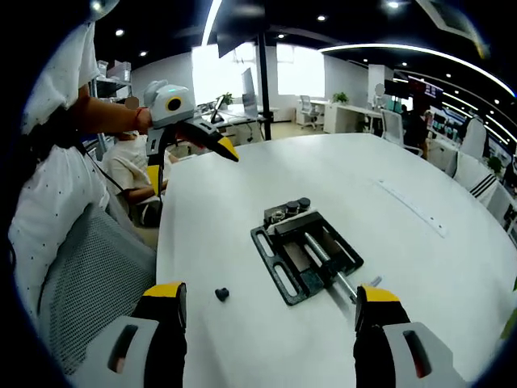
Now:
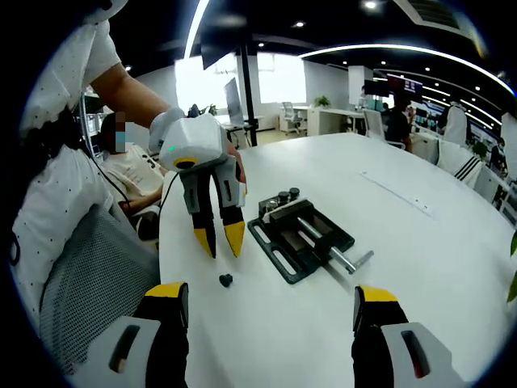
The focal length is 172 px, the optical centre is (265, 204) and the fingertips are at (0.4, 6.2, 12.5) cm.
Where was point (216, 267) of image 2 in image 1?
[213, 277]
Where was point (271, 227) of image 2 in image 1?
[275, 239]
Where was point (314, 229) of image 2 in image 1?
[322, 248]
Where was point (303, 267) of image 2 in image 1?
[304, 289]
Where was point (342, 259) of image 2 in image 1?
[348, 288]
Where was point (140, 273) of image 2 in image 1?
[137, 275]
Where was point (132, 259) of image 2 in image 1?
[128, 260]
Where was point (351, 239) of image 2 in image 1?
[360, 260]
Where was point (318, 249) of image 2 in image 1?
[323, 272]
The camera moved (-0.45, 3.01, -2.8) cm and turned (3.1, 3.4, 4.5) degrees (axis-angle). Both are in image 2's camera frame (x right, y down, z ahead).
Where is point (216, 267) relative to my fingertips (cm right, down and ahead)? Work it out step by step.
In image 1: (213, 277)
Lens distortion: too large to triangulate
Estimated depth ≈ 25.4 cm
Right of the camera ≈ -7.9 cm
Down from the camera ≈ 10.1 cm
Offset = (right, down, depth) - fingertips = (-7.9, 10.1, 25.4) - (0.4, 6.2, 12.5) = (-8.3, 3.9, 12.9) cm
Would closing now pinch that exact spot? no
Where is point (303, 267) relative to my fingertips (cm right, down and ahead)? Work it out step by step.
In image 1: (304, 289)
Lens distortion: too large to triangulate
Estimated depth ≈ 23.1 cm
Right of the camera ≈ 5.4 cm
Down from the camera ≈ 8.9 cm
Offset = (right, down, depth) - fingertips = (5.4, 8.9, 23.1) - (0.4, 6.2, 12.5) = (5.0, 2.7, 10.6) cm
Would closing now pinch that exact spot? no
